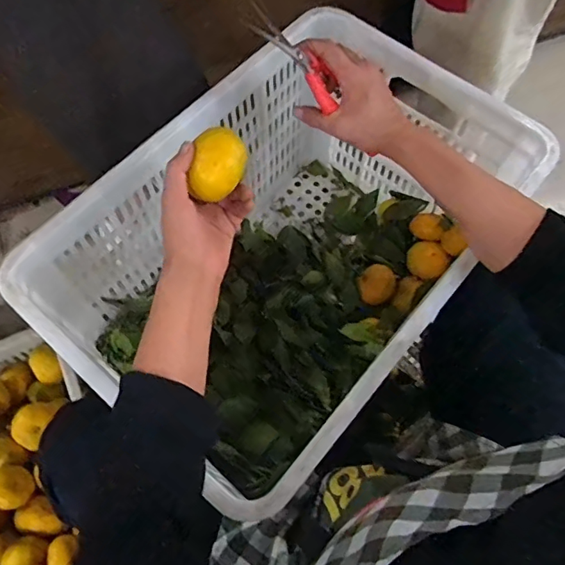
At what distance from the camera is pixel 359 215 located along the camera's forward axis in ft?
2.701

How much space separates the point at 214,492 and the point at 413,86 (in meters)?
0.507

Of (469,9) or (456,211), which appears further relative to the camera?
(469,9)

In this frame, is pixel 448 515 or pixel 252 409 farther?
pixel 252 409

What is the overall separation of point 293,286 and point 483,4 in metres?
0.493

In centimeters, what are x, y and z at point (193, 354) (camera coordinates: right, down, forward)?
(-7.2, 5.8, 41.6)

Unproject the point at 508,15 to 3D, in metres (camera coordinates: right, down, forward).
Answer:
(0.335, -0.395, 0.759)

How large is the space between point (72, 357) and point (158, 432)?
18.2cm

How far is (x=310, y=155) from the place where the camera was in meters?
0.911

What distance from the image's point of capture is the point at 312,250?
79.6 centimetres

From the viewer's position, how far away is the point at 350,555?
0.320 m

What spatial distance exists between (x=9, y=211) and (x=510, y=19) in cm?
102.6

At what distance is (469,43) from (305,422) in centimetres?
63.3

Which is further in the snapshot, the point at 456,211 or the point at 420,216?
the point at 420,216

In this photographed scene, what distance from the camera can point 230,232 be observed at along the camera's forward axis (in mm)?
483

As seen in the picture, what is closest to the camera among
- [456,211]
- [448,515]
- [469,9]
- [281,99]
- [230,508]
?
[448,515]

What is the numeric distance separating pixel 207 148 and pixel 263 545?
0.403 metres

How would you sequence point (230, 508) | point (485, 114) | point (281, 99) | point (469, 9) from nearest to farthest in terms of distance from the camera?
point (230, 508) < point (485, 114) < point (281, 99) < point (469, 9)

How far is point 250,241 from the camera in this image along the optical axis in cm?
78.8

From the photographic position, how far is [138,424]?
0.587 metres

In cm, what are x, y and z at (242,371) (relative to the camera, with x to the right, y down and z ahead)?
(-5.2, 11.6, 66.4)

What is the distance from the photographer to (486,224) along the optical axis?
18.87 inches

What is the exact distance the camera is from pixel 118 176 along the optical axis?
0.541m
